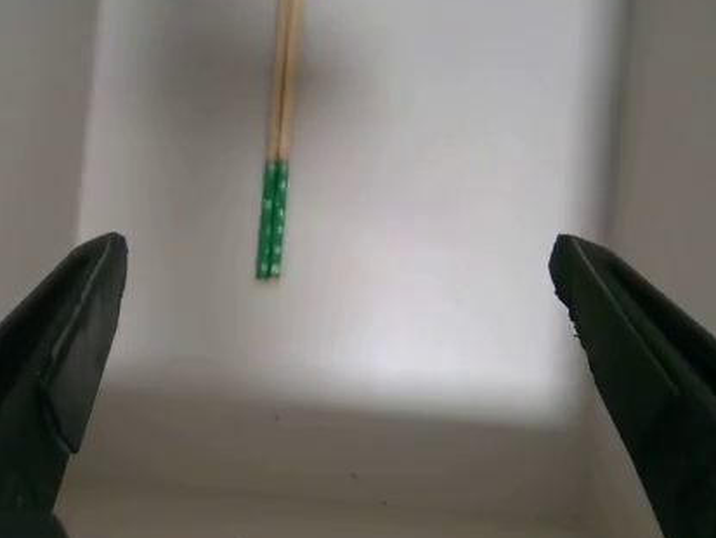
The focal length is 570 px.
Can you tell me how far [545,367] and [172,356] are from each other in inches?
9.37

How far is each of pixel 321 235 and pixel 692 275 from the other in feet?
0.65

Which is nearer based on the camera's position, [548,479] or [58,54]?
[58,54]

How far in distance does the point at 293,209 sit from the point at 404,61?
119 millimetres

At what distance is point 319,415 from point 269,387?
1.43 inches

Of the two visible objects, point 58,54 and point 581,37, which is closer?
point 58,54

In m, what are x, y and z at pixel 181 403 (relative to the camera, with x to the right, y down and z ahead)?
(-0.110, 0.084, 0.345)

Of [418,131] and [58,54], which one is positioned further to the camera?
[418,131]

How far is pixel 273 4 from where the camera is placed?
352mm

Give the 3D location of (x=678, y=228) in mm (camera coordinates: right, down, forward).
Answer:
(159, -20, 299)

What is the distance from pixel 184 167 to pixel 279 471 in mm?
199

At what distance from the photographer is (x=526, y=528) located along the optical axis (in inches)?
13.83

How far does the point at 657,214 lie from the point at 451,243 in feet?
0.38

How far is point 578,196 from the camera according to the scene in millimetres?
383

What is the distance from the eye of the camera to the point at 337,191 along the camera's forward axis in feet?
1.19

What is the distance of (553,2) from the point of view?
1.246 ft

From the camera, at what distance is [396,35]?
0.37m

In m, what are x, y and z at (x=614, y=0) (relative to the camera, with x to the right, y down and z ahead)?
(0.159, -0.167, 0.367)

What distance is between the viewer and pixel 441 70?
1.219 feet

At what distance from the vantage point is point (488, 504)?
36.9cm

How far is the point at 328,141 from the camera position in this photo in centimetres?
36.0
